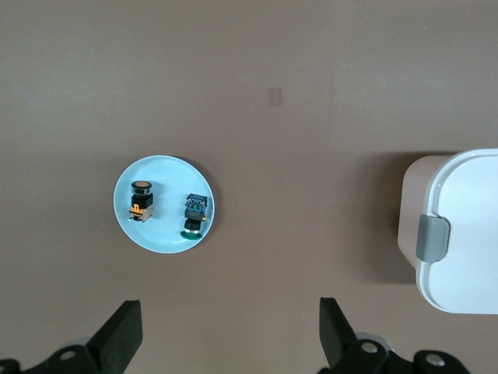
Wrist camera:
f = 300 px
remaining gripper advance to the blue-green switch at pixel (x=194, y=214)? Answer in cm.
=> 37.3 cm or so.
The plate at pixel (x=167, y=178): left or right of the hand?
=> Left!
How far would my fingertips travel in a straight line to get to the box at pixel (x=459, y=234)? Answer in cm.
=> 37.1 cm.
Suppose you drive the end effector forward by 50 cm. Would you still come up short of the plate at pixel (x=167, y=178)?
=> no
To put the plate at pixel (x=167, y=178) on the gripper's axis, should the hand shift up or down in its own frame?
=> It's up in the gripper's frame.
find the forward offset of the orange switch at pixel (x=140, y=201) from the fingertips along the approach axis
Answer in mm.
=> Roughly 362 mm.
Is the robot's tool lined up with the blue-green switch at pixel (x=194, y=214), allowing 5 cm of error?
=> no
